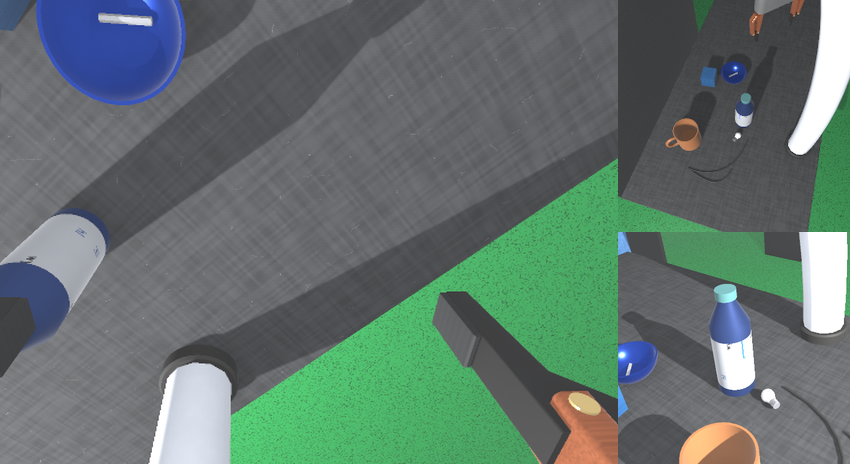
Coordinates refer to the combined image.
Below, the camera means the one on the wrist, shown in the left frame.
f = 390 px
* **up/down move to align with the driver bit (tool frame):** 8 cm up
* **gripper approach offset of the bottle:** 16 cm
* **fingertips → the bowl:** 28 cm
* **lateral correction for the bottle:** Left
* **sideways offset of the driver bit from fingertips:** 8 cm to the left
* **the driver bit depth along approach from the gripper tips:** 25 cm
